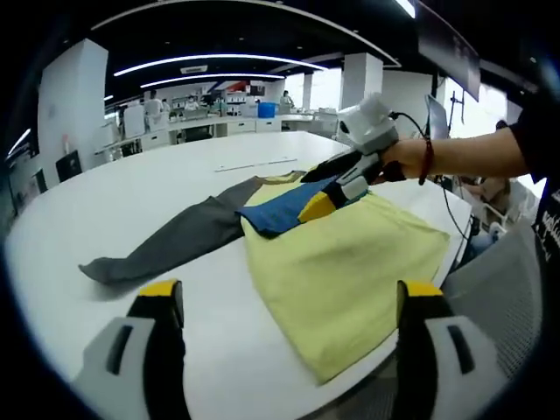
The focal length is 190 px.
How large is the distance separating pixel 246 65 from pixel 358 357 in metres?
7.482

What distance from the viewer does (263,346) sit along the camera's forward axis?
0.145 metres

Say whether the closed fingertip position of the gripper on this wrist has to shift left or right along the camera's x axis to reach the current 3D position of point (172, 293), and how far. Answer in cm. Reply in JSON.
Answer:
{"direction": "left", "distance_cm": 6.1}

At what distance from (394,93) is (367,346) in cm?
558.3

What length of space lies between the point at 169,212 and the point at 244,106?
3.112 m

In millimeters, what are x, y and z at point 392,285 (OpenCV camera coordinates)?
(143, 108, 208)

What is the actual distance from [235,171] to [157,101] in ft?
13.573

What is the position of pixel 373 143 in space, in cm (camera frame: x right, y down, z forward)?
(11.4, -8.4, 22.0)

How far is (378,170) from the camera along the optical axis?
227 millimetres

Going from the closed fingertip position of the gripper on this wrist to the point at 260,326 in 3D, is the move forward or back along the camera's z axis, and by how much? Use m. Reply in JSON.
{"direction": "forward", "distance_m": 0.040}

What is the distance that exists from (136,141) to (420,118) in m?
5.698

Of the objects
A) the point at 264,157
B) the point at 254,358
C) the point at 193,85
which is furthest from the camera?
the point at 193,85

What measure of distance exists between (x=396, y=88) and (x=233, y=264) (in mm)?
5582

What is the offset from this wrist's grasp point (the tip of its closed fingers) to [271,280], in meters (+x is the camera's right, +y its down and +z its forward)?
(-0.018, 0.041, 0.094)

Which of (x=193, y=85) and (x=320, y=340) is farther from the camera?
(x=193, y=85)

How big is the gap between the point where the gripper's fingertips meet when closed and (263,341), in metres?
0.091

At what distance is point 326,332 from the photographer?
15.8 centimetres

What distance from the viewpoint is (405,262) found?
243 millimetres

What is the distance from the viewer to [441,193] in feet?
1.665

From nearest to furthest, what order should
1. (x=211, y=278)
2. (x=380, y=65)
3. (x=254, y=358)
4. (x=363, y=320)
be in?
(x=254, y=358) < (x=363, y=320) < (x=211, y=278) < (x=380, y=65)

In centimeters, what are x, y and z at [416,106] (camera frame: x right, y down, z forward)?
(328.5, -256.5, 334.6)

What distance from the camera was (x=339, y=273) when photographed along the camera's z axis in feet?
0.759

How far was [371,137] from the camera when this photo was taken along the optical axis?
0.705 ft

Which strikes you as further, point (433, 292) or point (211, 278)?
point (211, 278)

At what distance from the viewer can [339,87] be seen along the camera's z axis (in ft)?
15.517

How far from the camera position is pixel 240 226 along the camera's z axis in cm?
30.3

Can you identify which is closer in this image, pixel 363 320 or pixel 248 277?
pixel 363 320
